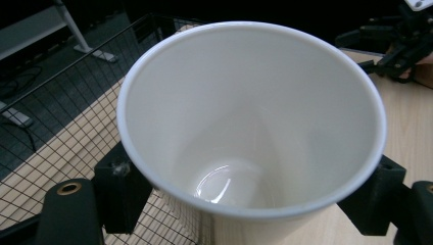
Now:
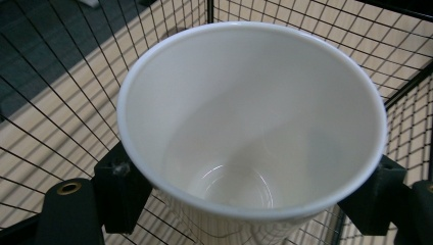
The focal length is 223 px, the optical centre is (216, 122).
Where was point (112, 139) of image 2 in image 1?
[107, 150]
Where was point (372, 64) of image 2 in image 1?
hidden
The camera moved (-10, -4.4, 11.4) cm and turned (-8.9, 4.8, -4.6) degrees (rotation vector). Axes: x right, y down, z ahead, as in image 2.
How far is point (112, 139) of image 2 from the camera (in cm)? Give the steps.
In image 1: (107, 150)
Lens distortion: small
With the camera's turn undone = (107, 150) rotated by (8.9, -4.8, 4.6) degrees = (83, 106)
Parallax in y = 106 - 139 = -33 px
Pixels from centre = 106 - 122 = -16 px
Depth = (focal length × move down - pixels from centre × move ahead) / parallax = (223 × (-4.4) - (-16) × 11.4) / (-33) = (-981.2 - (-182.4)) / (-33) = -798.8 / (-33) = 24.2 cm
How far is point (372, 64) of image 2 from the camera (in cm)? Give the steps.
In image 1: hidden, so can't triangulate
Depth by eye ≈ 31.4 cm
